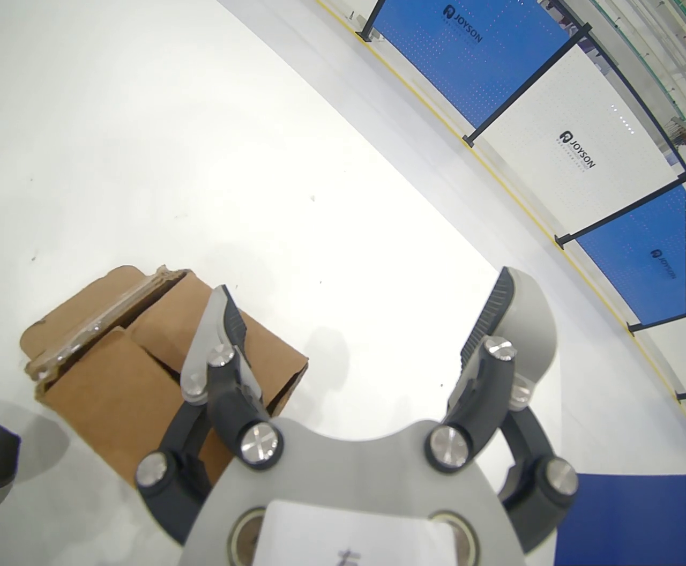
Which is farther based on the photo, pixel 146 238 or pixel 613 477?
pixel 613 477

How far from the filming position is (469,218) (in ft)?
6.566

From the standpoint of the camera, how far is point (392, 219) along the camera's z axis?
0.368 meters

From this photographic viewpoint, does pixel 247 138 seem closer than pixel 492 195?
Yes

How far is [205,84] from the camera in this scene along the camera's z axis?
0.288 m

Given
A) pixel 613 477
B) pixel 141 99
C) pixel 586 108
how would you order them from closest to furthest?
pixel 141 99 → pixel 613 477 → pixel 586 108

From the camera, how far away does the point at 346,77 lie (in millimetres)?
1933

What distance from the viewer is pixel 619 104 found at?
1910 millimetres

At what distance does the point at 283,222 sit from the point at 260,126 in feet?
0.455

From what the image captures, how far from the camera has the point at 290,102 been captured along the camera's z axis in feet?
1.179

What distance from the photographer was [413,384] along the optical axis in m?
0.264

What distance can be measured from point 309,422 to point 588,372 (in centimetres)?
272.5

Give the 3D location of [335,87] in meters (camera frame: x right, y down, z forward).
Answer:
(-0.151, -1.292, 1.796)

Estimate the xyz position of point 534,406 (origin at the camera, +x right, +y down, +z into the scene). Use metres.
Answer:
(0.249, 0.195, 0.352)

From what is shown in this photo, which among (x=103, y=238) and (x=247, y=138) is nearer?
(x=103, y=238)

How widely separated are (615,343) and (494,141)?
246.1cm

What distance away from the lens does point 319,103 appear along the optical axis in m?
0.396

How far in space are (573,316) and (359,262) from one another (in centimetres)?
281.9

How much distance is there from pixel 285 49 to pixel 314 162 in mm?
1955

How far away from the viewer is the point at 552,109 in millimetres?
2177

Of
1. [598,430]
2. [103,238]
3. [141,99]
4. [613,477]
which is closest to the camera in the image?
[103,238]

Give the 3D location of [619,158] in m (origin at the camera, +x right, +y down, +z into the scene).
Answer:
(2.269, -0.943, 2.121)

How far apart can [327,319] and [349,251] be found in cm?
8.8
